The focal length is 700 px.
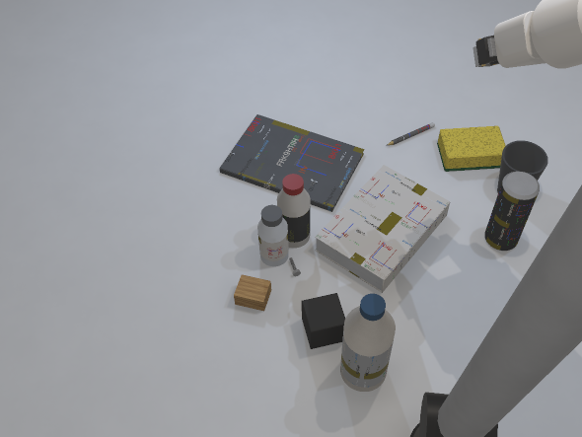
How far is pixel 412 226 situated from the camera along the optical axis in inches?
41.99

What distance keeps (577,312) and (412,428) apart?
1.825 ft

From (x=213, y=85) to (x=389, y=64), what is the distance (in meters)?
0.34

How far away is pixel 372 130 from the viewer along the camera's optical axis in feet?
4.07

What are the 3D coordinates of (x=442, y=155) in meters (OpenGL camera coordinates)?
(0.258, 0.107, -1.186)

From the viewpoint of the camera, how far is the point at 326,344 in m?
0.98

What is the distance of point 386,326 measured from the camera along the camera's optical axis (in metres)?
0.84

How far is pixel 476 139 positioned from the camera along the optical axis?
1.18 m

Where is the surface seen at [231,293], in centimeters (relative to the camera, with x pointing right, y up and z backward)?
(-8.8, -11.1, -104.1)

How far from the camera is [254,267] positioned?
3.506ft

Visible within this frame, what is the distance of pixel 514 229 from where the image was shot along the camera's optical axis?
3.375 ft

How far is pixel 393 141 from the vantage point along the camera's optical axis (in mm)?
1214

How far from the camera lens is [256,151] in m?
1.20

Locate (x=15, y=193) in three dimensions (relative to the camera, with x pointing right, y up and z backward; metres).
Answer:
(-0.447, 0.040, -1.167)
